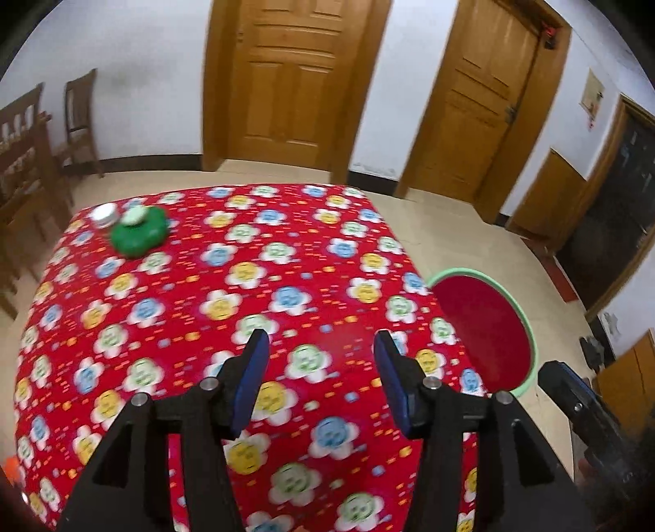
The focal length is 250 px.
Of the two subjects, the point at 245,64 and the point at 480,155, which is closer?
the point at 245,64

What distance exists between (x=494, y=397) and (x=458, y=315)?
0.443 m

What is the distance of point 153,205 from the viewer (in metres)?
0.330

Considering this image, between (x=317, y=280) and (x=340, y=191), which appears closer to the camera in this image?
(x=317, y=280)

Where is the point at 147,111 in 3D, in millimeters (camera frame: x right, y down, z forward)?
(-1172, -1050, 1102)

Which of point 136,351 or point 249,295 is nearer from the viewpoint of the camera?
point 136,351

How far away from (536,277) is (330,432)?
82.40 inches

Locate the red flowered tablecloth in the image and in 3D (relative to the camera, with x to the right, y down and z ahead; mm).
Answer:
(245, 286), at (-86, 17, 262)

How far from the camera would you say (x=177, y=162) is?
1.420m

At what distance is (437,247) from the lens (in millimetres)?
1371

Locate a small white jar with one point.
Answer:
[103,215]

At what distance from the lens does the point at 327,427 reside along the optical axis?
0.583 feet

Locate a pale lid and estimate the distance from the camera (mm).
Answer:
(135, 216), 257 mm

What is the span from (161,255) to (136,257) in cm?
3.7

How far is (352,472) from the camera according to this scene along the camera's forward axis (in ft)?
0.502

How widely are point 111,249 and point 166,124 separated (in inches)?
59.89

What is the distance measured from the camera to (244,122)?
56.82 inches

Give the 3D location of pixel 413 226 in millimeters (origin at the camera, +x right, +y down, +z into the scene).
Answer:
(544, -274, 1470)

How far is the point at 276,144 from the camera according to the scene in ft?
5.178

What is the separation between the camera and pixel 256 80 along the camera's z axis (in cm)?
122.8
